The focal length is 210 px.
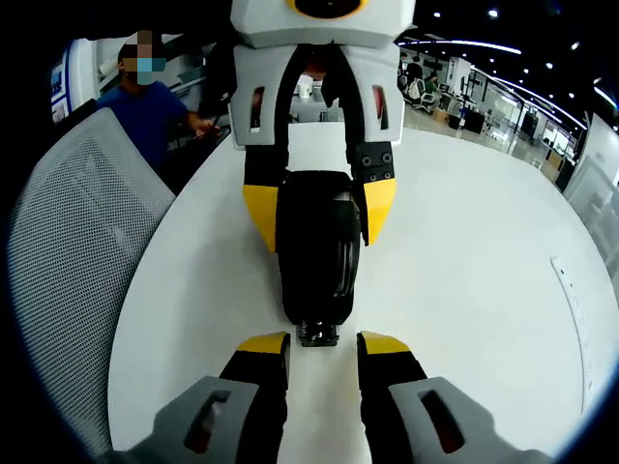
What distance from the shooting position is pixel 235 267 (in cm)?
17.3

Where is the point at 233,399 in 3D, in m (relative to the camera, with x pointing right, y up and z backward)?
(-0.026, -0.051, -0.046)

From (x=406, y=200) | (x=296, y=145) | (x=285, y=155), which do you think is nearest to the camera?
(x=285, y=155)

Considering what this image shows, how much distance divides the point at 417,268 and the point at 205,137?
939mm

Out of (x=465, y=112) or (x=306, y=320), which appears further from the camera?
(x=465, y=112)

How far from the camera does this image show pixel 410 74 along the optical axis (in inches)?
132.52

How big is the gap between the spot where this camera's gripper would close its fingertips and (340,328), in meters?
0.017

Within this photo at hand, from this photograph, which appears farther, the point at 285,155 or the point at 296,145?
the point at 296,145

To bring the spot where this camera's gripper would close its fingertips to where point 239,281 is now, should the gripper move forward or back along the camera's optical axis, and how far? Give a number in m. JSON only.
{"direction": "forward", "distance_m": 0.038}

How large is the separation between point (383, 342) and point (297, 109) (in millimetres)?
985

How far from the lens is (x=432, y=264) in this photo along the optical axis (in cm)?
17.2

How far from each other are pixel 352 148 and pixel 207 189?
0.770ft

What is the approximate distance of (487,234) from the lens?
0.198 meters

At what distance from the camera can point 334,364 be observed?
0.119 m

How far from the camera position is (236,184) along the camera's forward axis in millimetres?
264

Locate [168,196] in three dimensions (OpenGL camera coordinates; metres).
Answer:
(-0.226, 0.062, -0.248)

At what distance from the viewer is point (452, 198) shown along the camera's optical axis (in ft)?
0.796

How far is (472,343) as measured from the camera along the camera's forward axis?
11.7cm

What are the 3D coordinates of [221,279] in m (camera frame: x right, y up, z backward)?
(-0.084, -0.037, -0.163)

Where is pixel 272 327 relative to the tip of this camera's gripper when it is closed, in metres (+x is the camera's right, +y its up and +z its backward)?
(-0.037, -0.004, -0.012)

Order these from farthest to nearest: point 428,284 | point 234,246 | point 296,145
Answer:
point 296,145 > point 234,246 > point 428,284

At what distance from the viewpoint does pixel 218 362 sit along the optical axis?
11.6 cm

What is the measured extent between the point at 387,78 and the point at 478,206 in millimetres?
254

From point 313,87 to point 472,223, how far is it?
1171 mm

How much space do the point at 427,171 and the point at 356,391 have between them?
0.318m

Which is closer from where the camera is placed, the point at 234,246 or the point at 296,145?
the point at 234,246

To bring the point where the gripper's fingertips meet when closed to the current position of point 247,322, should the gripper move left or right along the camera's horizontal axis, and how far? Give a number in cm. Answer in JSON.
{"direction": "left", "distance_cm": 5.7}
